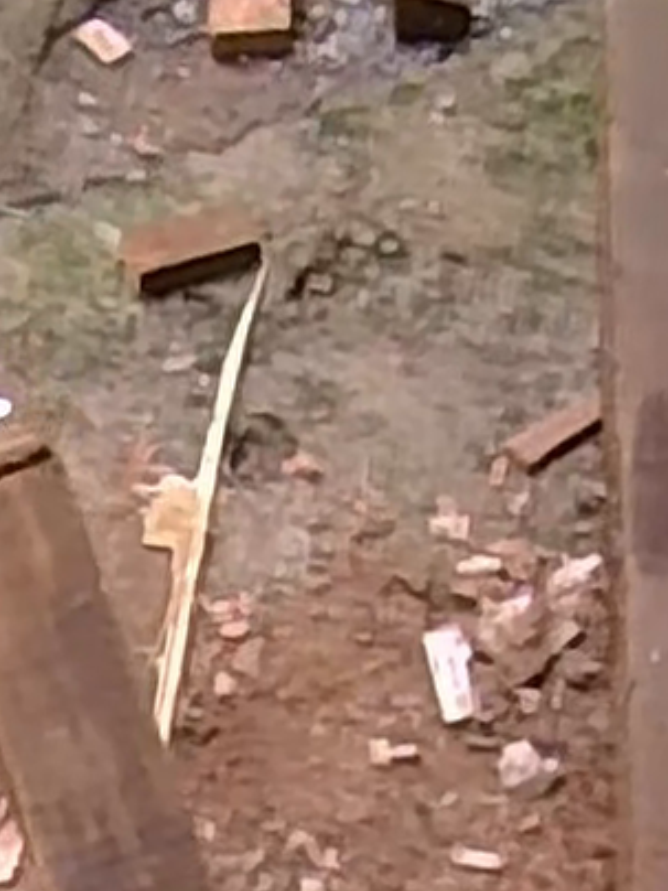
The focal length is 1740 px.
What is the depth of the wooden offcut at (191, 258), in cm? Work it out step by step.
Edge pixels: (122, 268), (263, 228)
True size ≈ 6.3 cm
Size in the image = √((263 - 122)² + (268 - 228)²) = 147 px
Distance from the camera = focal length × true size / size in the image = 1740 × 6.3 / 147 = 74.6 cm
